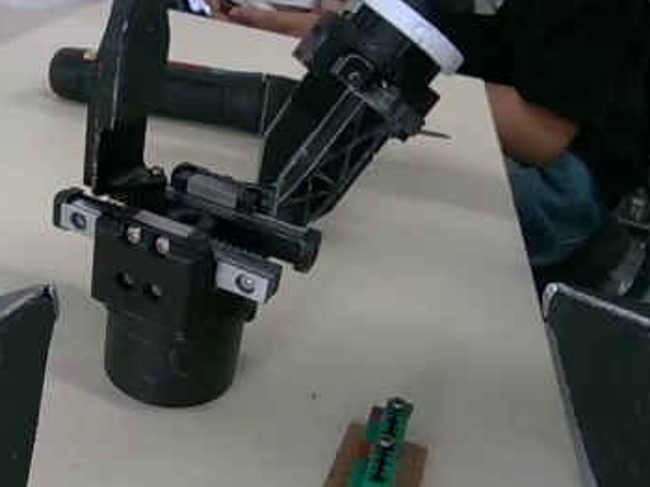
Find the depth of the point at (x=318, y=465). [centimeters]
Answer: 23.9 centimeters.
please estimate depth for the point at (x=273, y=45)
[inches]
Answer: 28.3 inches.
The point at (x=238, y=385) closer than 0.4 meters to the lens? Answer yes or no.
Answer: Yes.
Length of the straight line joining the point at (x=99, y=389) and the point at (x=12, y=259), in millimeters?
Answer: 88 millimeters.
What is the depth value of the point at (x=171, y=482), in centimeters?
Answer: 21.7 centimeters.
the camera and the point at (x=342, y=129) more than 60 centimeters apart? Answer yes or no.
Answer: No.
